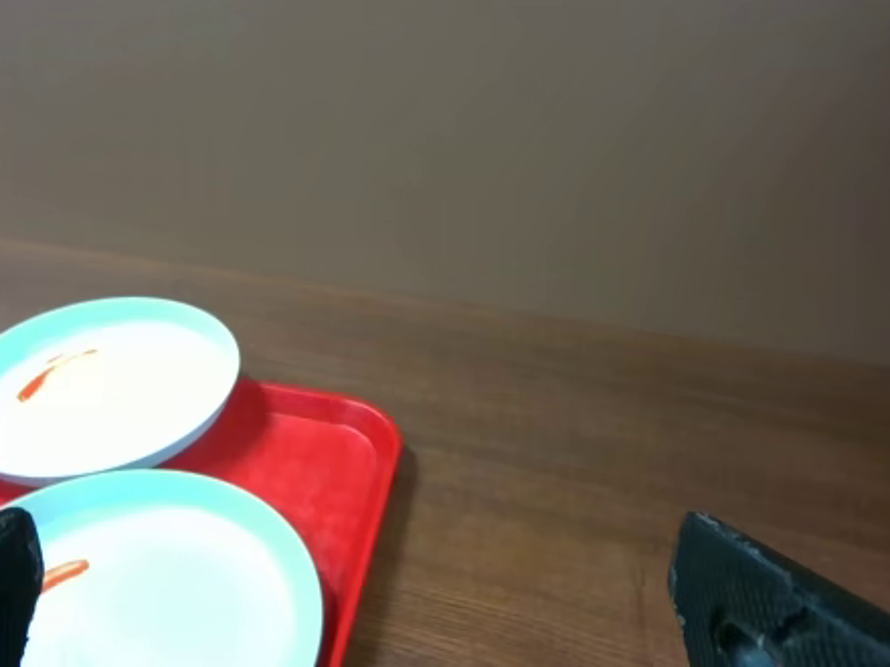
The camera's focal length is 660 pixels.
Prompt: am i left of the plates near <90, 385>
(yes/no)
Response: No

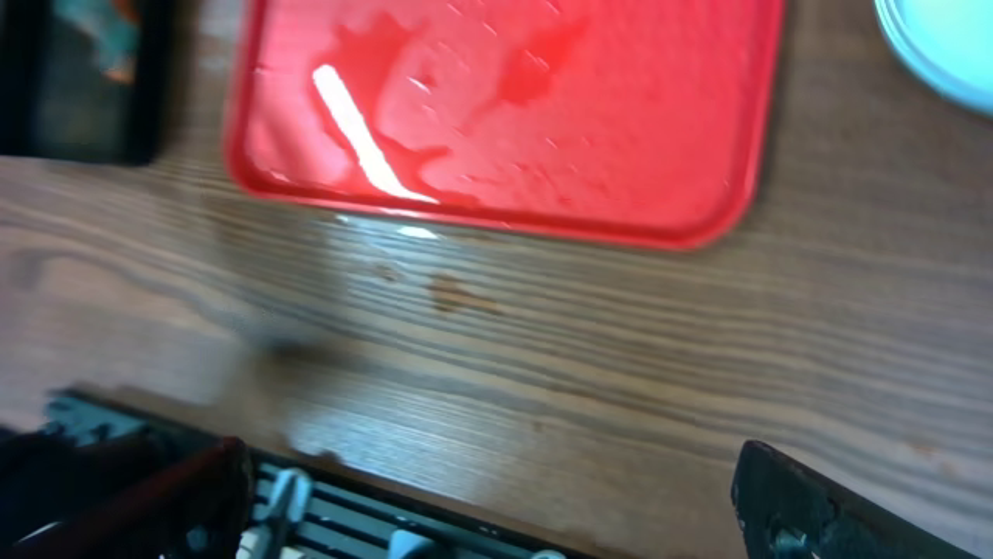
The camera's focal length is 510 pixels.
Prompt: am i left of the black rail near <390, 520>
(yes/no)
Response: No

